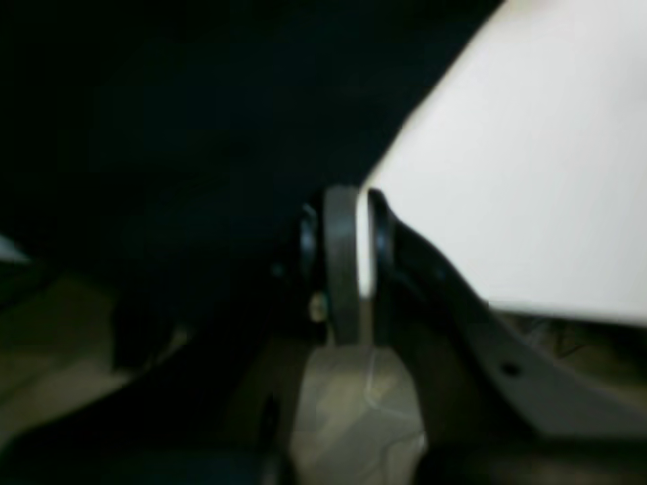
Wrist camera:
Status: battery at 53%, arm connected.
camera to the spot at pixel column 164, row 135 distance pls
About 12.6 centimetres.
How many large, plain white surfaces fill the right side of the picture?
One
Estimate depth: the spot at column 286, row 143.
Somewhere near 13.1 centimetres.
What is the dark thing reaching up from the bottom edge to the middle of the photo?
The robot's gripper
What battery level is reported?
53%
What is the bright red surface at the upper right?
It's white, not red
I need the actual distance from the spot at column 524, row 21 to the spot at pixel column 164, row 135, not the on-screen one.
roughly 13.5 centimetres
